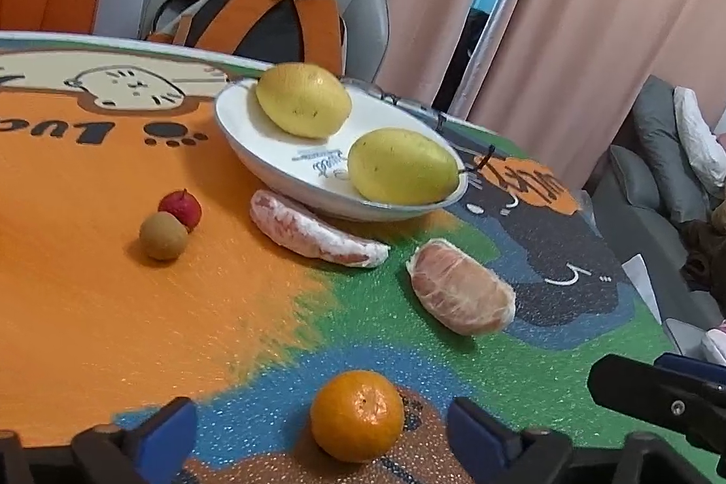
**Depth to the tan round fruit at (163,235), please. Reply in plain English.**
About 251 millimetres from the camera.

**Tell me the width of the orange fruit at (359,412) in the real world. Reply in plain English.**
It measures about 39 millimetres.

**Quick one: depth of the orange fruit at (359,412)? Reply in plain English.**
Maybe 190 millimetres.

